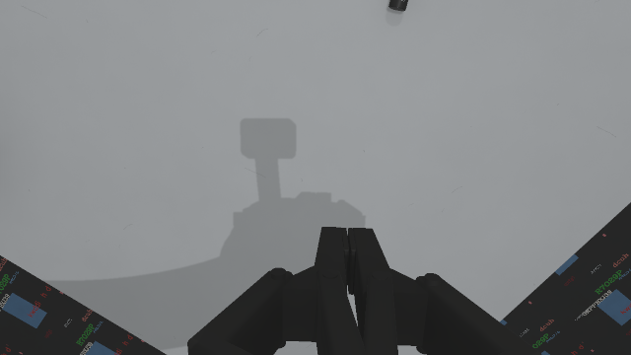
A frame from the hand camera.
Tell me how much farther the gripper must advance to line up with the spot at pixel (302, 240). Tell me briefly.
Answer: 12 cm along the approach axis.
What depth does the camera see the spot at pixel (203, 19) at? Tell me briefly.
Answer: About 24 cm.
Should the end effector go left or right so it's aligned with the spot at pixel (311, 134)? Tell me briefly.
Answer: Left, as far as I can tell.
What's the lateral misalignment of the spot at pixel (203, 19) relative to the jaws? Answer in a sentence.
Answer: It's 8 cm left.
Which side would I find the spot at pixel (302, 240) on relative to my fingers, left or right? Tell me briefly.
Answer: Left, judging by the image.
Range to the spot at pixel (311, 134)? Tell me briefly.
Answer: 26 cm, roughly.
